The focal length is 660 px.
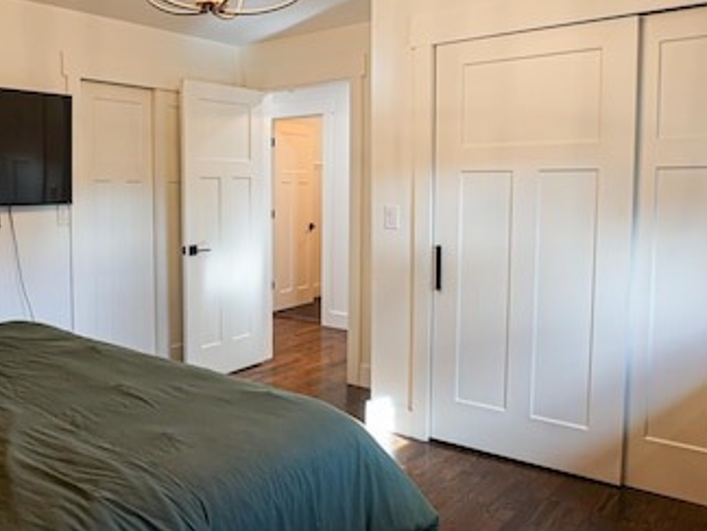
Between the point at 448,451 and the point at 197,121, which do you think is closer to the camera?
the point at 448,451

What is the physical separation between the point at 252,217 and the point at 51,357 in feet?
7.85

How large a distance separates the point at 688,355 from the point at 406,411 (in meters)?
1.36

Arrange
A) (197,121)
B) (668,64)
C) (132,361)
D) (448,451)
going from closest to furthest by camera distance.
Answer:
(132,361), (668,64), (448,451), (197,121)

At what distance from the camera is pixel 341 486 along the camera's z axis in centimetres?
193

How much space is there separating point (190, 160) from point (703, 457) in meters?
3.11

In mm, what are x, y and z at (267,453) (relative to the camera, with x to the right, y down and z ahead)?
(-238, 498, 1765)

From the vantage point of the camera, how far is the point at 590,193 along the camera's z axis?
10.3 feet

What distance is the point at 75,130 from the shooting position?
371cm

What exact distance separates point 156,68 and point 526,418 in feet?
9.94

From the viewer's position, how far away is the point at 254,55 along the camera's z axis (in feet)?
15.5

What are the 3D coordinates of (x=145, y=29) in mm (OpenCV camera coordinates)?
(-1360, -1537, 4068)

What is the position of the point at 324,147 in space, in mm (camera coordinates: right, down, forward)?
(-312, -1141, 6345)

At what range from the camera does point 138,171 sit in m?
4.19

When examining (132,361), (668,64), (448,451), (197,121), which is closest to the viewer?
(132,361)

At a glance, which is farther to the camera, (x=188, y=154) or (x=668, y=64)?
(x=188, y=154)

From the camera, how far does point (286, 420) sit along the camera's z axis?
1.96 metres

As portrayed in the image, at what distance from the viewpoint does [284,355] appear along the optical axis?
17.2 feet

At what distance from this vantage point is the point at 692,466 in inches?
121

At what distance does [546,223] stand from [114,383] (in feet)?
6.88

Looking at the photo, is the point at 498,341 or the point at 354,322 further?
the point at 354,322

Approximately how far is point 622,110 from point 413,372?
5.33 feet

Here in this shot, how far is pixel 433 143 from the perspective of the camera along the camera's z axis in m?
3.48
